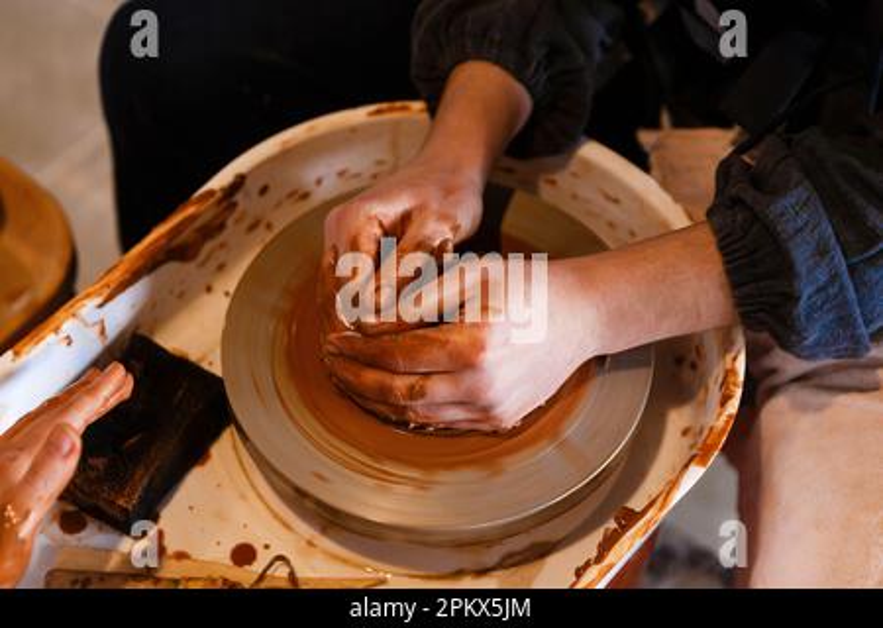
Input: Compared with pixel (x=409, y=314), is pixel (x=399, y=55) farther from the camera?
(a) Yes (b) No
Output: a
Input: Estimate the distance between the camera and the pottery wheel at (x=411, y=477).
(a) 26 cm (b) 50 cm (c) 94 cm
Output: c
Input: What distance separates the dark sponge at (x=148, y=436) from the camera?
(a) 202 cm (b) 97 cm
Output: b
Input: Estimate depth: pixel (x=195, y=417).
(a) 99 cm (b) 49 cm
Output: a
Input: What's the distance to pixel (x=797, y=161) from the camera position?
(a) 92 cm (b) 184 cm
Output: a
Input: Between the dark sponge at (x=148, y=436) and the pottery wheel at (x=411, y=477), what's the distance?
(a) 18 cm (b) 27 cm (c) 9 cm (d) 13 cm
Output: a
